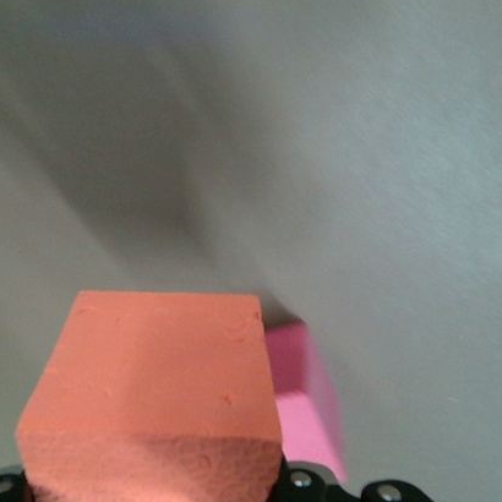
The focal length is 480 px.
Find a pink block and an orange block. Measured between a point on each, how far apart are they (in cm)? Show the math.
Pink block: pixel (306, 398), depth ≈ 21.6 cm
Orange block: pixel (148, 431), depth ≈ 9.9 cm
Difference in the image plane ≈ 6.6 cm
Depth difference = 21.6 - 9.9 = 11.7 cm
Total distance = sqrt(difference in the image plane^2 + depth difference^2) = sqrt(6.6^2 + 11.7^2) = 13.4 cm
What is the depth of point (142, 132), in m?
0.238
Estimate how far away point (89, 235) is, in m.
0.271
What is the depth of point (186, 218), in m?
0.254
